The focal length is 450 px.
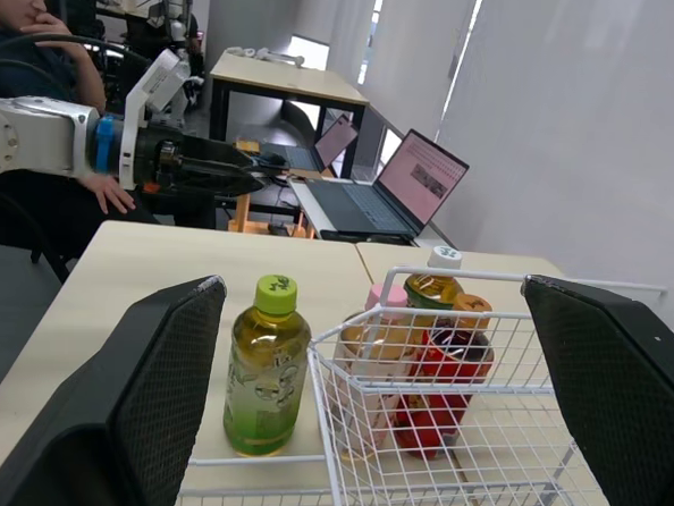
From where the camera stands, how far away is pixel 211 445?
366 mm

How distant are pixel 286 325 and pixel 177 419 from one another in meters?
0.25

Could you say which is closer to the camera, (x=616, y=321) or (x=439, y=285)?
(x=616, y=321)

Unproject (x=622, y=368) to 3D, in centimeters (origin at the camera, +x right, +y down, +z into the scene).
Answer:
(4.5, 1.8, 6.9)

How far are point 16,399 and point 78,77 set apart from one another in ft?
3.63

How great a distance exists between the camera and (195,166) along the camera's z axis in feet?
1.17

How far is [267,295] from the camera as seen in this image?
0.31m

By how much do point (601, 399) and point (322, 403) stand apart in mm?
137

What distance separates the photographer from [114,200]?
105.2 cm

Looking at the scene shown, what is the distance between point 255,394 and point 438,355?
5.58 inches

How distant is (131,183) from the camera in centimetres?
36.0

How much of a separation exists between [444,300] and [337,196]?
847mm

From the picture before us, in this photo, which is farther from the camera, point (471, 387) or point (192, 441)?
point (471, 387)

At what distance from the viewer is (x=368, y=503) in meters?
0.34

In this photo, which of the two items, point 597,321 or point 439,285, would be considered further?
point 439,285

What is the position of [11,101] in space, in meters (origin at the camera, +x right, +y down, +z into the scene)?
(-0.243, -0.113, 0.330)

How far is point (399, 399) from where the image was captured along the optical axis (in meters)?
0.37

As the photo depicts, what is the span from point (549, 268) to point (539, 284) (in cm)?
75.5

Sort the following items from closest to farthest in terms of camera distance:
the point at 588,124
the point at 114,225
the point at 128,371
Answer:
the point at 128,371 < the point at 114,225 < the point at 588,124

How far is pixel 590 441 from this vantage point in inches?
3.08

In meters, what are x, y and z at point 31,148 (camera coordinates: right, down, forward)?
(-0.228, -0.078, 0.330)

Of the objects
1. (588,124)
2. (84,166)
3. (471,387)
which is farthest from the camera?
(588,124)

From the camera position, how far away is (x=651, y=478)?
6.4 cm
